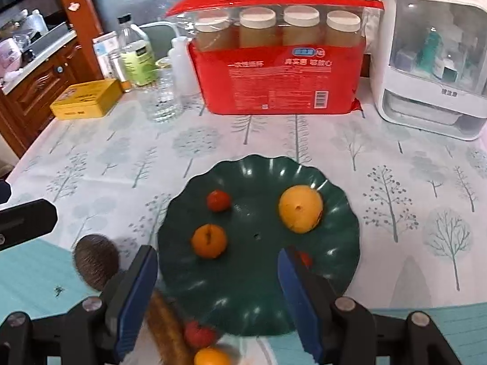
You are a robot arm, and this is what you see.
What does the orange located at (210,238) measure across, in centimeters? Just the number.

4.2

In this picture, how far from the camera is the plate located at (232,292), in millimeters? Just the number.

287

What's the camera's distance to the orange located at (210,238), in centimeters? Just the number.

29.8

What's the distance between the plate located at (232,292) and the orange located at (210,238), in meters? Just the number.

0.067

